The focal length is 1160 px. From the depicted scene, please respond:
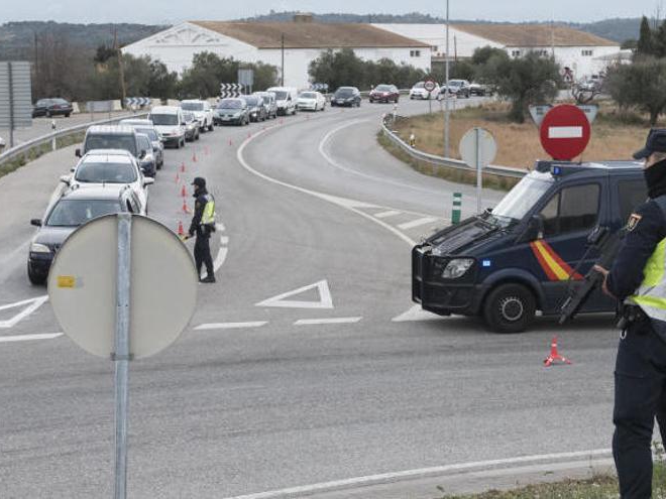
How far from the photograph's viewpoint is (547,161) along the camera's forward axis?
14878mm

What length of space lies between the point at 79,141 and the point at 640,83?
38653mm

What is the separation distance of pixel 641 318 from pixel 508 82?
70.5 metres

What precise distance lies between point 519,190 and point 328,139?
4042cm

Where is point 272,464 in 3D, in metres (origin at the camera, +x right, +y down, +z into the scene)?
(-0.45, 1.62, 8.76)

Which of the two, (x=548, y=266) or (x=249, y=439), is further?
(x=548, y=266)

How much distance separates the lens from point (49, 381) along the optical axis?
1150 cm

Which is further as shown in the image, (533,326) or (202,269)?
(202,269)

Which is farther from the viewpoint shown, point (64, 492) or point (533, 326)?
point (533, 326)

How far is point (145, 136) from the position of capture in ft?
117

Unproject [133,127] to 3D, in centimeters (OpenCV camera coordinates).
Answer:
(-642, -394, 3738)

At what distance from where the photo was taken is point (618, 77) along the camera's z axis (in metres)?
74.5

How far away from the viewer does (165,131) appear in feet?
158

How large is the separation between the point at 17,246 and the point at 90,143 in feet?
35.5

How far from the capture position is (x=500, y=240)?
14.4 meters

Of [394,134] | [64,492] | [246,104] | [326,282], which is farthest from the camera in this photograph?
[246,104]

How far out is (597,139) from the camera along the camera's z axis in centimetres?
5785

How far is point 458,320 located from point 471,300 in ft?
3.77

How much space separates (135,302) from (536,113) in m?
13.6

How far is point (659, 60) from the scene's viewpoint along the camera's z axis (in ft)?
250

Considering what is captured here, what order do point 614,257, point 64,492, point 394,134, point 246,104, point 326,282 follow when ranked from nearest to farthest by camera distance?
point 614,257
point 64,492
point 326,282
point 394,134
point 246,104

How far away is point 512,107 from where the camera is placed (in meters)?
77.8

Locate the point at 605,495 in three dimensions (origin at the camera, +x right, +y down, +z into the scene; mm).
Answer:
(1610, 1453, 6910)
